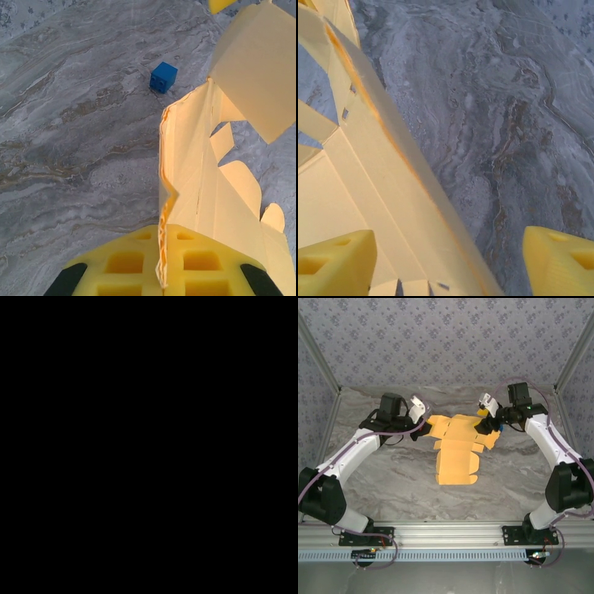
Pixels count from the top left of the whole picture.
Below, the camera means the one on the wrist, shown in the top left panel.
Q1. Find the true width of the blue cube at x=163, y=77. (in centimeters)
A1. I'd say 4.4 cm.

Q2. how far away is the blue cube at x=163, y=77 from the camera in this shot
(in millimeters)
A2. I'd estimate 405 mm.

